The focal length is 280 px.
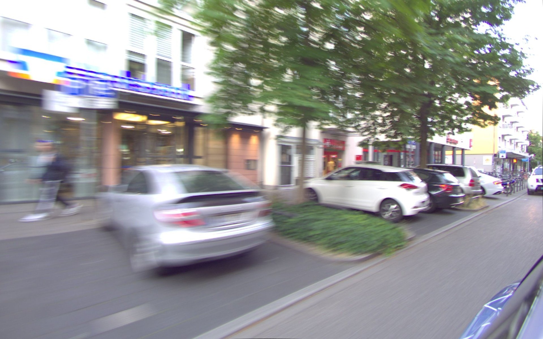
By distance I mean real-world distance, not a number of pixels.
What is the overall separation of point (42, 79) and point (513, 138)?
62.8 metres

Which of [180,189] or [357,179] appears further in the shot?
[357,179]

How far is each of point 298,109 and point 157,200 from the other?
9.05 feet

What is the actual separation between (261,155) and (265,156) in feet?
0.61

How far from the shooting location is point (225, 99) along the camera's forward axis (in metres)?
6.03

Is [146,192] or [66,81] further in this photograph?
[66,81]

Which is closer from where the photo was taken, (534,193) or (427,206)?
(427,206)

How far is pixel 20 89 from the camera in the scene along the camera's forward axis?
8.17m

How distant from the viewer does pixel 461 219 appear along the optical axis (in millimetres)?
7914

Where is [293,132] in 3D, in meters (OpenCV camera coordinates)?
(1.34, -1.72, 14.91)

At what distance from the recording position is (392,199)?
24.8 ft

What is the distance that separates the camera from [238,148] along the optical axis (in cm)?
1331

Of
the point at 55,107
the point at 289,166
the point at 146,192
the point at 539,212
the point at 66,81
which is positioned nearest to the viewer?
the point at 146,192

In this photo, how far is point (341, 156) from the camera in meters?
20.1

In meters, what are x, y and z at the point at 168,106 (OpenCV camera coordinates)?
(-3.81, -2.22, 10.76)

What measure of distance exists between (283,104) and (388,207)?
4.66 m

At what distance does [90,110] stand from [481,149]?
47.9 meters

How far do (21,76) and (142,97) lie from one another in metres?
3.67

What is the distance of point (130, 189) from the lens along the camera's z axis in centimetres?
507

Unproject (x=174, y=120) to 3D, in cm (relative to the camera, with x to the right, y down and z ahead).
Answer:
(-350, -167, 1054)

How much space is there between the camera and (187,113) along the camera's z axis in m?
9.99

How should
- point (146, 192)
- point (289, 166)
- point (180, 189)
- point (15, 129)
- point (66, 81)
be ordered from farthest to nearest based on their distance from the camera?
point (289, 166) → point (15, 129) → point (66, 81) → point (146, 192) → point (180, 189)

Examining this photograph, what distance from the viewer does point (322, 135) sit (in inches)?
706
